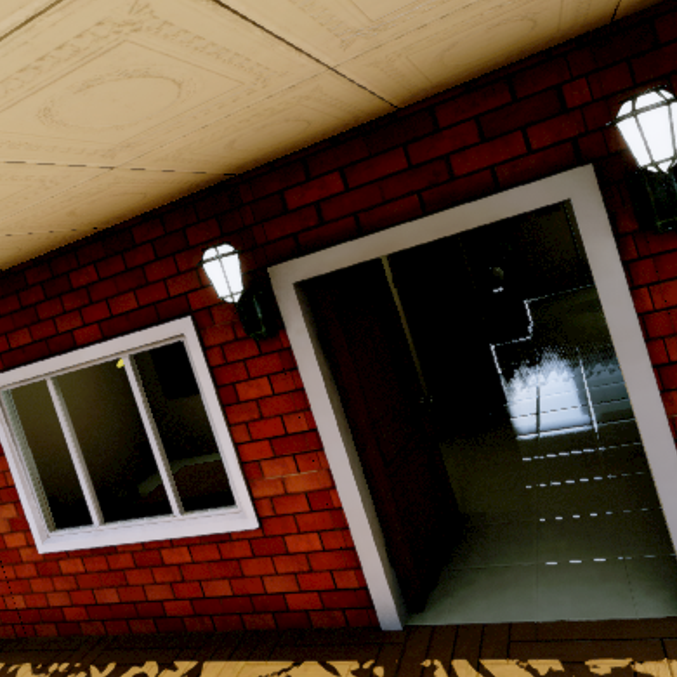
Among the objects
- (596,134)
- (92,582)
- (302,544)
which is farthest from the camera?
(92,582)

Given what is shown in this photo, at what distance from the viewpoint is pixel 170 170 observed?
8.39 feet

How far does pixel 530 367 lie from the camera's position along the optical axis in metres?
7.53

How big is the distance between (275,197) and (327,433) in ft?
4.55

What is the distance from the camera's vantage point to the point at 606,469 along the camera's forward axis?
4.44 metres

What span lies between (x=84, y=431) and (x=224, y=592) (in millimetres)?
3626

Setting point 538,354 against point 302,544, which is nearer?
point 302,544

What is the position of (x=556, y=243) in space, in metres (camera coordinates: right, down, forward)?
(4.64, -2.08, 11.79)

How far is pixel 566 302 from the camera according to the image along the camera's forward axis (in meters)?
10.8

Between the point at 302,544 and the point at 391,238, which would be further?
the point at 302,544

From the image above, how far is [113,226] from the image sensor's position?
3496 mm

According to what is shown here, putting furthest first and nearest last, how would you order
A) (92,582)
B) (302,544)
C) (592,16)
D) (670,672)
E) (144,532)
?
1. (92,582)
2. (144,532)
3. (302,544)
4. (670,672)
5. (592,16)

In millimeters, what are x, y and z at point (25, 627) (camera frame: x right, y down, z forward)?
(-2529, 2289, 4716)

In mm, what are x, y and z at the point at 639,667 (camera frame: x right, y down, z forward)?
(1358, 1462, 2714)

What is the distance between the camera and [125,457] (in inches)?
282

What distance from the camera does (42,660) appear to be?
4.33 meters

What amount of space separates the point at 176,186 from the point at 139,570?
2.78 m

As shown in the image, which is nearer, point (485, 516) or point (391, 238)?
point (391, 238)

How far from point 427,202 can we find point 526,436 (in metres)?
3.38

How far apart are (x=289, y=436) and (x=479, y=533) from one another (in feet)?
5.51

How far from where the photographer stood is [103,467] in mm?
6829

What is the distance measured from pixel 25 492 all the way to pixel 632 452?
186 inches

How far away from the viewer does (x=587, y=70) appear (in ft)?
7.92
